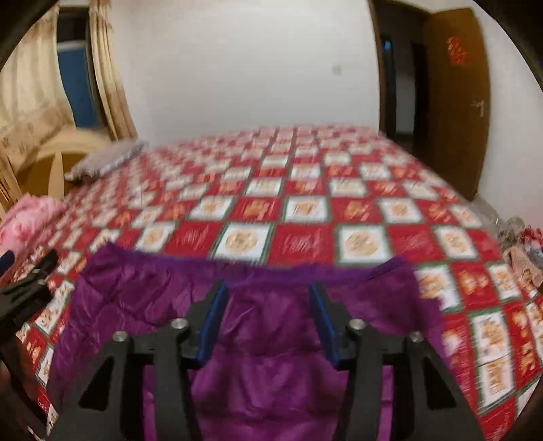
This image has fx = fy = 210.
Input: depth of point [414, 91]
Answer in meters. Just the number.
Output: 2.39
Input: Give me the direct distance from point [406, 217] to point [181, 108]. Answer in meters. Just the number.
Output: 2.20
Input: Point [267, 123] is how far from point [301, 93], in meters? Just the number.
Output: 0.46
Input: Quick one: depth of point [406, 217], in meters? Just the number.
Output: 0.33
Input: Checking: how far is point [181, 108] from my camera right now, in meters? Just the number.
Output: 1.75
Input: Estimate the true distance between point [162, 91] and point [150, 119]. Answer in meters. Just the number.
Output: 0.35
